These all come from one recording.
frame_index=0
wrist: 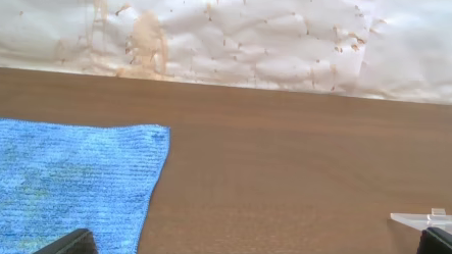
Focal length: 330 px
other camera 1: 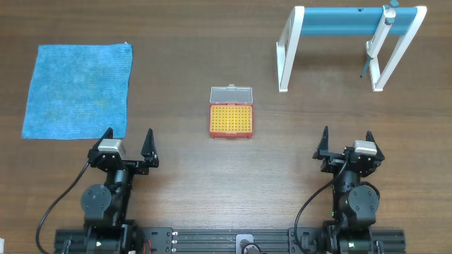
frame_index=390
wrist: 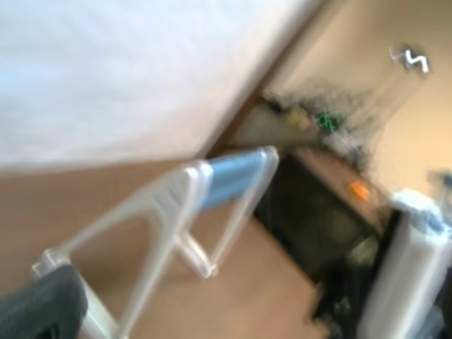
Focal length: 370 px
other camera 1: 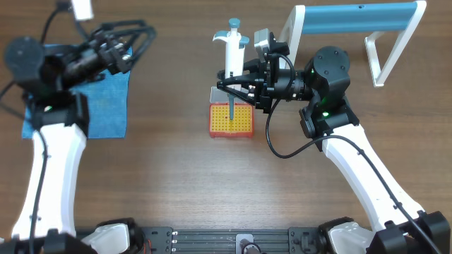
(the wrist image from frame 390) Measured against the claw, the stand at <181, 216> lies left.
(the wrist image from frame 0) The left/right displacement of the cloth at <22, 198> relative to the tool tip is 23.0 cm left.
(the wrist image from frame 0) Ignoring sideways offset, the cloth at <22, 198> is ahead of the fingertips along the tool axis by 16.7 cm.
